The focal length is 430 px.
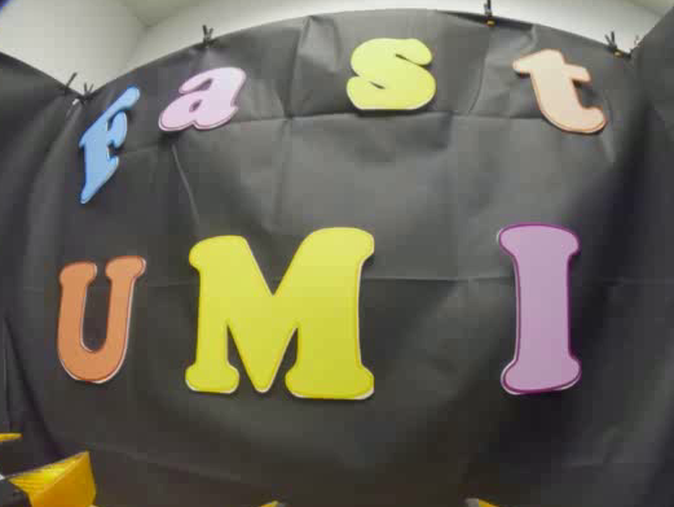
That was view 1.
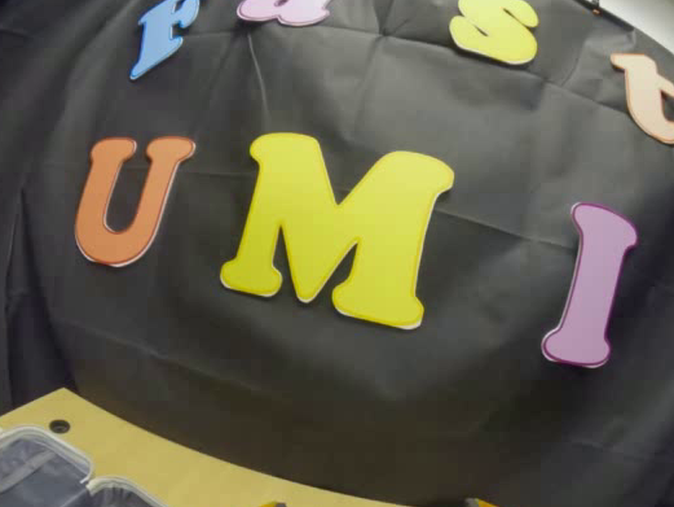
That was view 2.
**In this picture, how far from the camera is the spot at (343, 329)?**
67.9cm

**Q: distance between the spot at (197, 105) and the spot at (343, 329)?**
65.0cm

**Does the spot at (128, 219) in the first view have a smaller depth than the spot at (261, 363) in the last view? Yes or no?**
no

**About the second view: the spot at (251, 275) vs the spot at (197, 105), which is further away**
the spot at (197, 105)

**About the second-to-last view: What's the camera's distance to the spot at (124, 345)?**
82.2cm

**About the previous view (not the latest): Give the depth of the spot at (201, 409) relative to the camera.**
70.5cm

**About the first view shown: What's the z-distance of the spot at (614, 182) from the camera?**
74.2cm

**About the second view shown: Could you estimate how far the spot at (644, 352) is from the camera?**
64.4cm

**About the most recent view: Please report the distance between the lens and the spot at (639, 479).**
61.5cm

